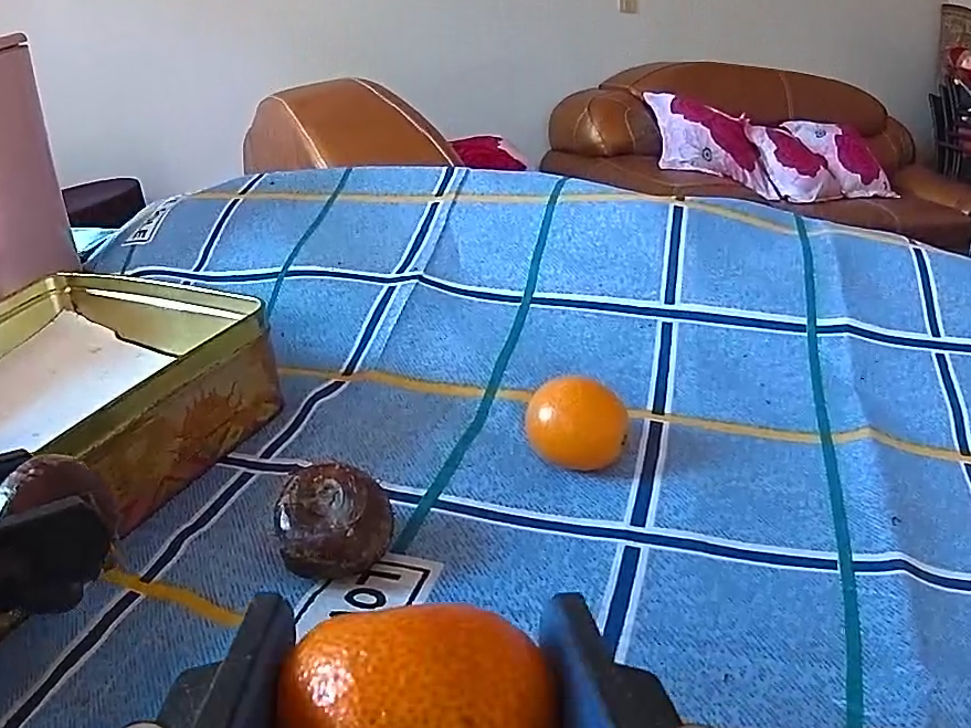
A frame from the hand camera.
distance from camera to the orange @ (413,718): 8.8 cm
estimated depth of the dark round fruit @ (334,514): 21.6 cm
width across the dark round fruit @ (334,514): 3.8 cm
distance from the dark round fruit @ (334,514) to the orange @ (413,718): 13.2 cm
